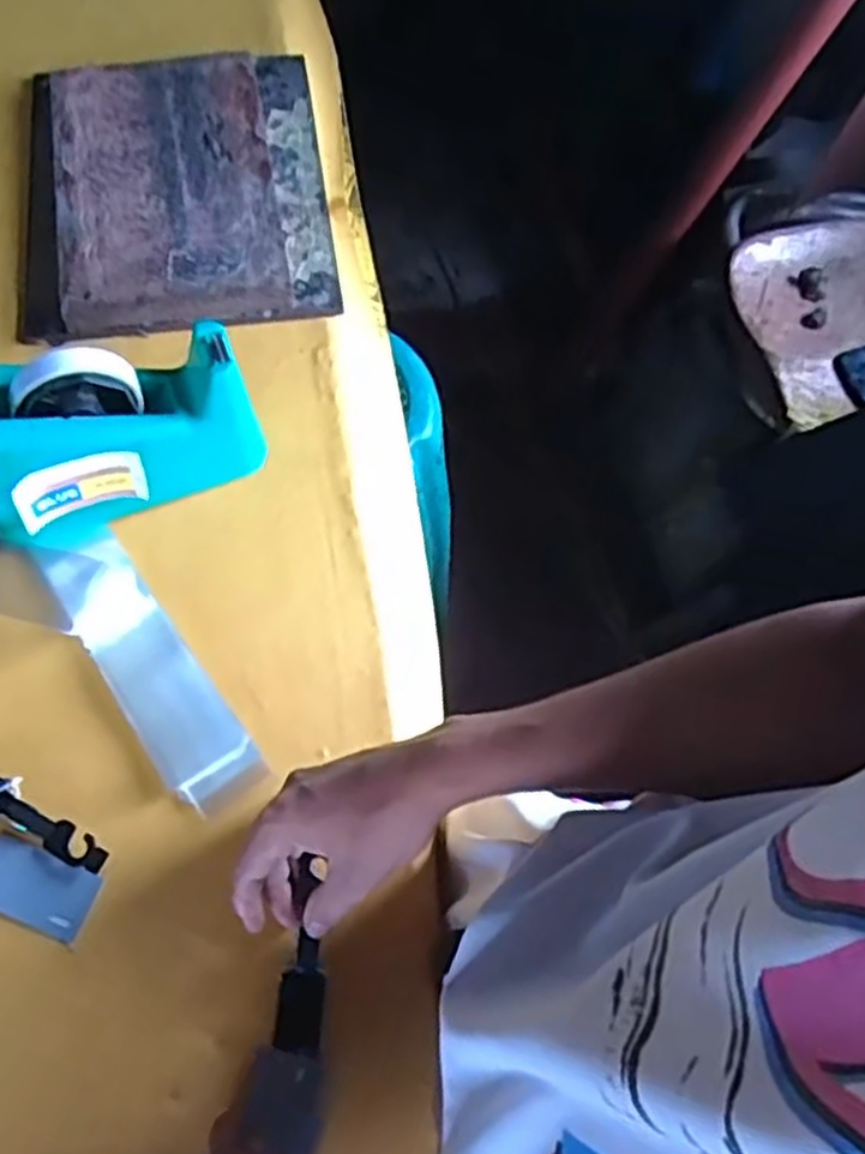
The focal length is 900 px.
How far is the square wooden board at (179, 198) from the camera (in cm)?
75.6
